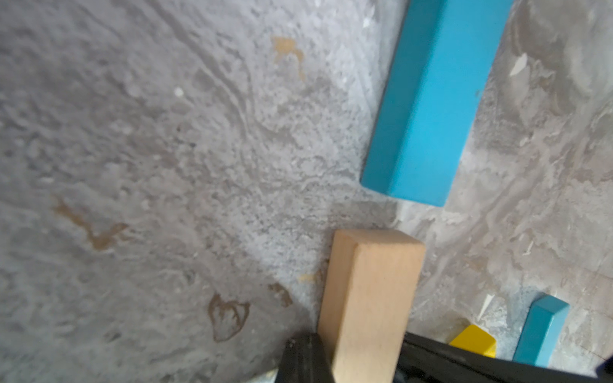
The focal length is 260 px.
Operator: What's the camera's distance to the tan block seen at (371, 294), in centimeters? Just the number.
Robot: 8.3
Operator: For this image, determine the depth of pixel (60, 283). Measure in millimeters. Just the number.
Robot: 56
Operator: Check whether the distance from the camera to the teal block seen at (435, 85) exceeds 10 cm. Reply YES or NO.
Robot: NO.
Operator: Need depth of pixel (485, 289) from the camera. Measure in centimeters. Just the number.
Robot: 15.8
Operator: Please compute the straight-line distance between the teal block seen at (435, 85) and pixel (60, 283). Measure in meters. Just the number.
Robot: 0.106
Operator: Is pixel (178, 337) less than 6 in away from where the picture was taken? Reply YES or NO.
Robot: YES.
